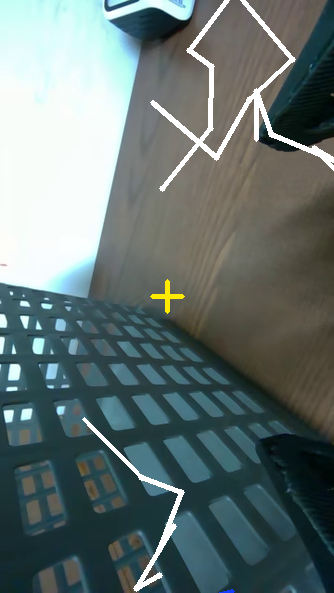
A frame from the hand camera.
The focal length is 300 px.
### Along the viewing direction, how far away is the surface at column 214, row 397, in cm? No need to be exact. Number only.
22

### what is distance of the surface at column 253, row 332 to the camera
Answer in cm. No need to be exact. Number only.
29

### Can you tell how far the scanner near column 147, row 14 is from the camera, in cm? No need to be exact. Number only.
41

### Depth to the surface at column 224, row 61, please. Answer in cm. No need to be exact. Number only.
36

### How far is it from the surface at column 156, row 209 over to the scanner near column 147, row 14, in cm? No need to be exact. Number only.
26

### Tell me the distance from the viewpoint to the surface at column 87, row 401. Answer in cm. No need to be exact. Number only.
16

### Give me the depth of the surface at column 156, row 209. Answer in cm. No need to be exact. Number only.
46

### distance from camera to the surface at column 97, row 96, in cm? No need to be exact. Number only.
52

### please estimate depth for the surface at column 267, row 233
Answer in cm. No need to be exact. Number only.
29

